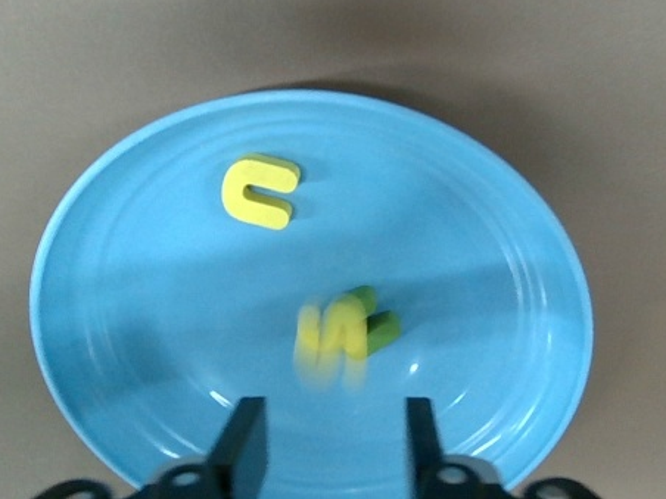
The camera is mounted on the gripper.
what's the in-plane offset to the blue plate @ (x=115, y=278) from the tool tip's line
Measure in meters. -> 0.081 left, then 0.035 up
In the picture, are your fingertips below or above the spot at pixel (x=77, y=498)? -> above
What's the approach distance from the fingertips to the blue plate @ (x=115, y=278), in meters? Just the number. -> 0.044
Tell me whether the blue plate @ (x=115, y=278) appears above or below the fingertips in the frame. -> above
